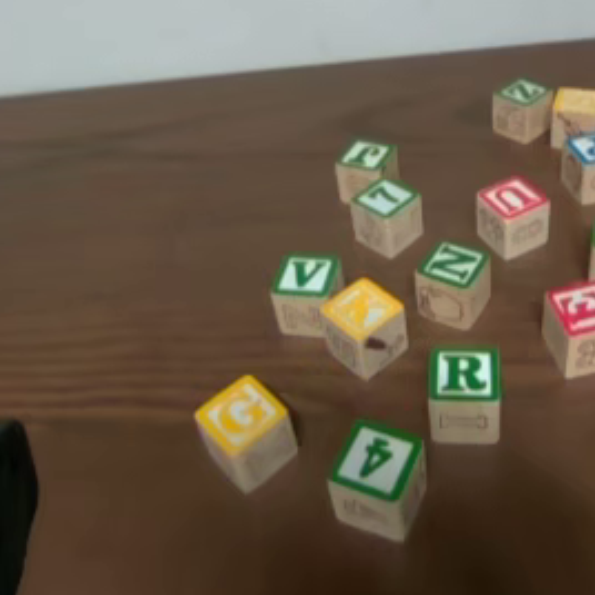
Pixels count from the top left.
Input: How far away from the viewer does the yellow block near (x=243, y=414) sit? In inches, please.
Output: roughly 12.0 inches
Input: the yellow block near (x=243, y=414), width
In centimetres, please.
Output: roughly 2.9 centimetres
